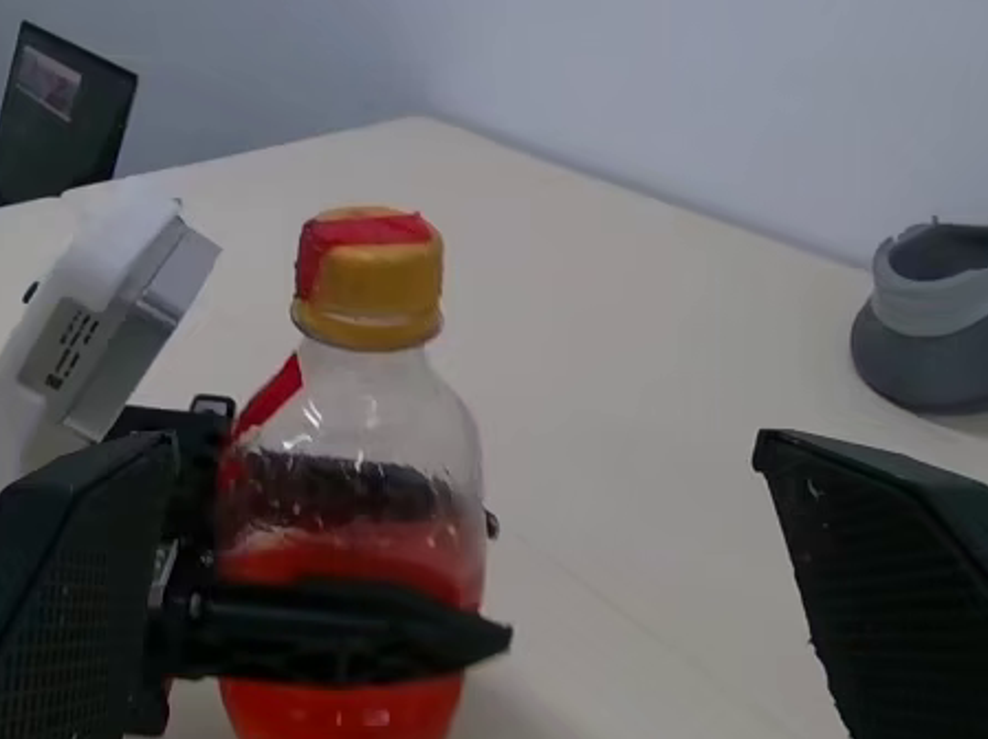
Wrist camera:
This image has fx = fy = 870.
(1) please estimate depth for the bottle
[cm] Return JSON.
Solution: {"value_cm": 18.3}
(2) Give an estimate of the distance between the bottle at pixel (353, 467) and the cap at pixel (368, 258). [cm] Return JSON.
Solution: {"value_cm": 4.6}
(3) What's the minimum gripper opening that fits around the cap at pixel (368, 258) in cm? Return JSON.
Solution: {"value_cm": 2.9}
